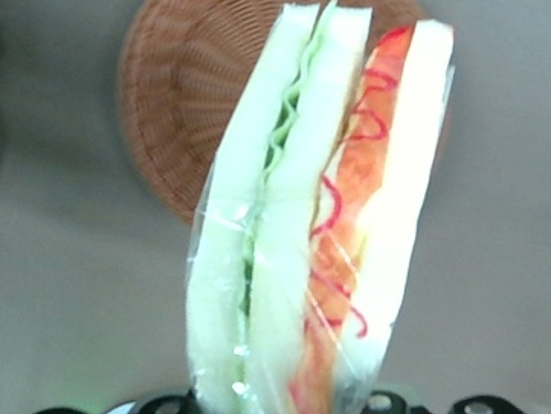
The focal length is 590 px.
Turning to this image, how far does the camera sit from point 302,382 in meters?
0.126

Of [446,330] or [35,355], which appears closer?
[446,330]

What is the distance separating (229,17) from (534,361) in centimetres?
49.0

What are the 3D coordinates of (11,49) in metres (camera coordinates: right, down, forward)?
(-0.253, -0.153, 0.601)

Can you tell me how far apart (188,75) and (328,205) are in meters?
0.465

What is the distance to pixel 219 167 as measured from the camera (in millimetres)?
153

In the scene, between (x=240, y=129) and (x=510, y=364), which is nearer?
(x=240, y=129)

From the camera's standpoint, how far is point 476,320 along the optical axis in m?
0.633

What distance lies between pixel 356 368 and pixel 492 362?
58.6cm

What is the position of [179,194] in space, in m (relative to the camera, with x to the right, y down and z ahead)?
(-0.090, -0.013, 0.584)

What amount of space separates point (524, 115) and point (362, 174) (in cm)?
47.2

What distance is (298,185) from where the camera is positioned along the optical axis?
0.469ft

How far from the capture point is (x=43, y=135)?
0.628 meters

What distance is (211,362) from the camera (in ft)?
0.444

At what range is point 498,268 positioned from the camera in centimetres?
60.9

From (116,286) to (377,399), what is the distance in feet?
1.944

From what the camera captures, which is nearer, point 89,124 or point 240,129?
point 240,129

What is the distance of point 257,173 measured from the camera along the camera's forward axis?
0.149 meters

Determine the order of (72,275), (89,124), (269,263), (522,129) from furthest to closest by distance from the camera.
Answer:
(72,275) > (89,124) > (522,129) > (269,263)

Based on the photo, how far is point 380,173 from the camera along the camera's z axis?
0.141m

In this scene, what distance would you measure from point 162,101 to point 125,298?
23.2 cm

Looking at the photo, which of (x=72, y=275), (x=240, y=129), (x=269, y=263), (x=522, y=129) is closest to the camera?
(x=269, y=263)

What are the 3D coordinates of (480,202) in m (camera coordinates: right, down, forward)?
(0.209, -0.004, 0.587)
